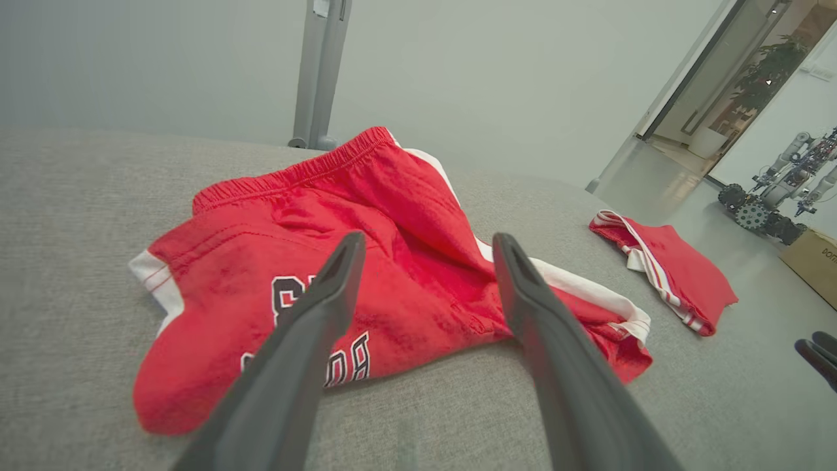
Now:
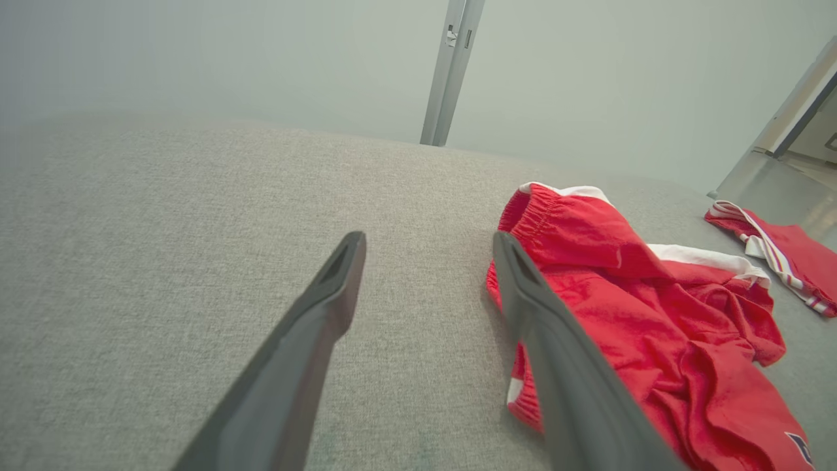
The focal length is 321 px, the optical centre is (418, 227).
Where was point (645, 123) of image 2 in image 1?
[535, 115]
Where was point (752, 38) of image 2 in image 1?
[632, 34]
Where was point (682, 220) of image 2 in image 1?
[568, 233]
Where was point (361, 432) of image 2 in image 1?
out of view
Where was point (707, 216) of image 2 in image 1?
[592, 224]
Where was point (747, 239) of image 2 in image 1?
[628, 251]
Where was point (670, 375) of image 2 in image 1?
out of view
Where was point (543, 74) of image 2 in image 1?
[433, 59]
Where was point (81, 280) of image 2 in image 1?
out of view
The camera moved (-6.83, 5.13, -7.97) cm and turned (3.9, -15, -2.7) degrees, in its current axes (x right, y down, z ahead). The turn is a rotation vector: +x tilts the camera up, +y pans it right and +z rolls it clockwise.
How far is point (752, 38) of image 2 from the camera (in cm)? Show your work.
In image 1: (632, 34)
Lens distortion: too large to triangulate
Depth by eye ≈ 67.9 cm
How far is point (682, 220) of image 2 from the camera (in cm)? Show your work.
In image 1: (568, 233)
Lens distortion: small
With the camera's turn undone = (568, 233) rotated by (-3.9, 15, 2.7) degrees = (688, 269)
Parallax in y = 269 - 220 = 49 px
Pixels from centre = 269 - 227 = 42 px
Depth = (focal length · move down - pixels from centre · move ahead) / parallax = (321 · 5.13 - 42 · (-7.97)) / 49 = (1646.73 - (-334.74)) / 49 = 1981.47 / 49 = 40.4 cm
